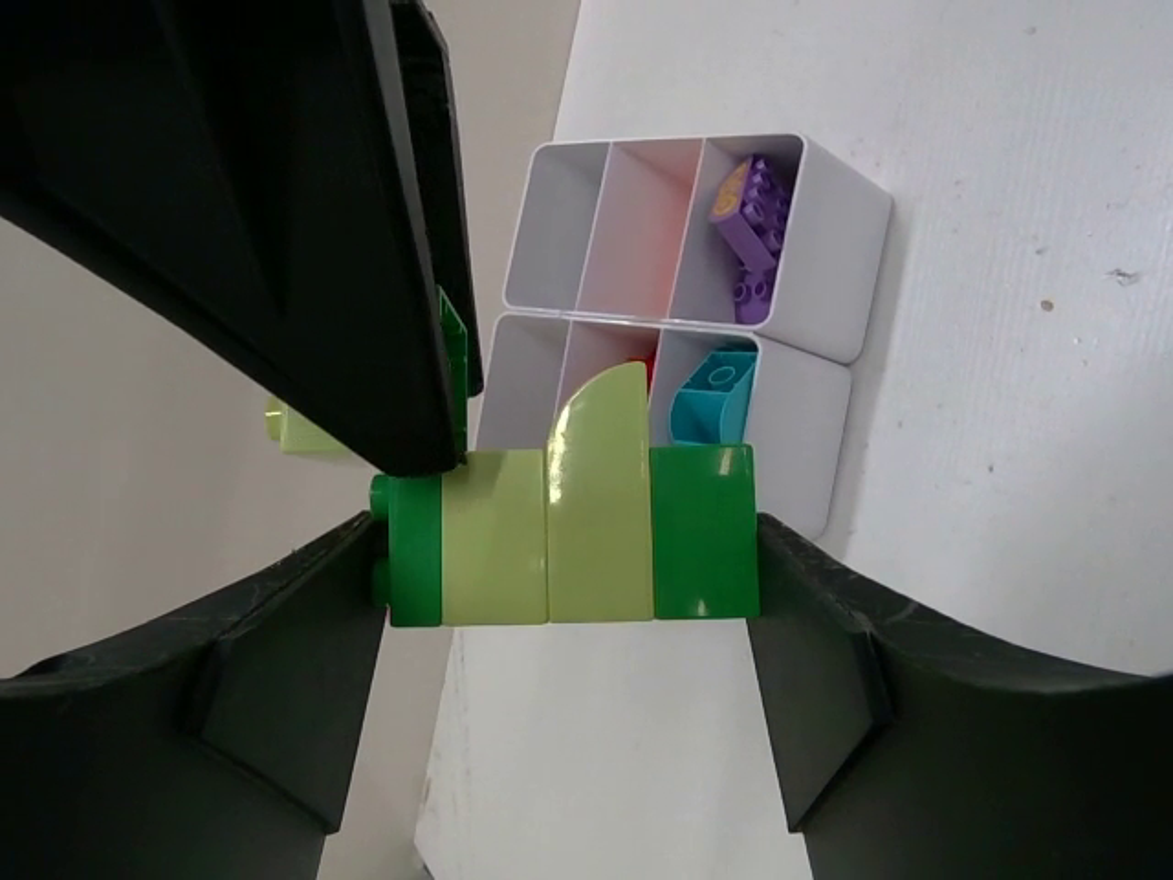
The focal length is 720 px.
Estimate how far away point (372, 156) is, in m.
0.09
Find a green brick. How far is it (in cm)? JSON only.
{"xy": [702, 484], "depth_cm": 12.8}
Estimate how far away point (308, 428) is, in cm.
12.5
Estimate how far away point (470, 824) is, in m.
0.62
